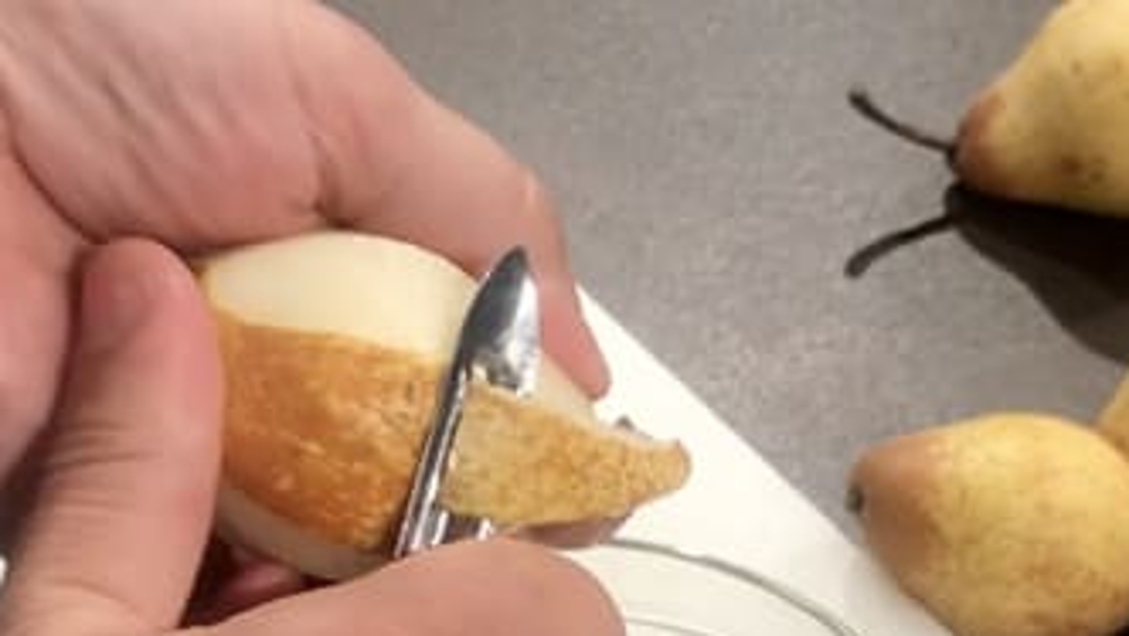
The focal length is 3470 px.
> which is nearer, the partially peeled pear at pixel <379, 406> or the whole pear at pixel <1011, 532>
the partially peeled pear
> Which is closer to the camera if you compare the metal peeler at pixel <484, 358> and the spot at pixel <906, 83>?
the metal peeler at pixel <484, 358>
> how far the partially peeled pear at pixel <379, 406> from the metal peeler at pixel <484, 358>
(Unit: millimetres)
26 mm
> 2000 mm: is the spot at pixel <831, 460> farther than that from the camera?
no
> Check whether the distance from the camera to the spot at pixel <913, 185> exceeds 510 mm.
yes
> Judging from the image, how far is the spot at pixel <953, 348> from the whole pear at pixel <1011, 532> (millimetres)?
129 mm
